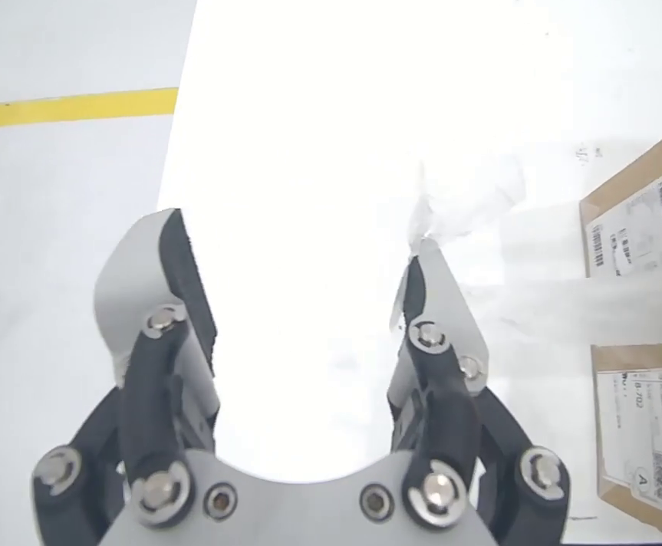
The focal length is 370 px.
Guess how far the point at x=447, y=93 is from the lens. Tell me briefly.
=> 35.5 cm.
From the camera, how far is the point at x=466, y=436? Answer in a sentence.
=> It's 7.5 cm away.
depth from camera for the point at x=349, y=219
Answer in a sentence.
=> I'd estimate 33.5 cm.
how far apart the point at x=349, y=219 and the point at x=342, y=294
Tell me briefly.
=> approx 6.9 cm
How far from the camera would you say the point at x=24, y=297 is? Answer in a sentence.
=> The camera is 98.2 cm from the point at x=24, y=297.
